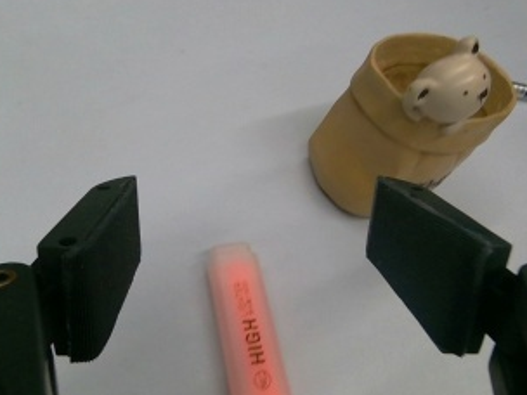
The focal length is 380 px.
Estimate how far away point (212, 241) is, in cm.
20.1
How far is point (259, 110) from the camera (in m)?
0.263
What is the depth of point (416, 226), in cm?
8.9
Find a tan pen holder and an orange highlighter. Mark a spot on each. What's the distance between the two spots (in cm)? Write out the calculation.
Tan pen holder: pixel (399, 135), depth ≈ 17.3 cm
Orange highlighter: pixel (250, 333), depth ≈ 16.6 cm
Difference in the image plane ≈ 11.2 cm
Depth difference = 17.3 − 16.6 = 0.7 cm
Total distance = √(difference in the image plane² + depth difference²) = √(11.2² + 0.7²) = 11.2 cm
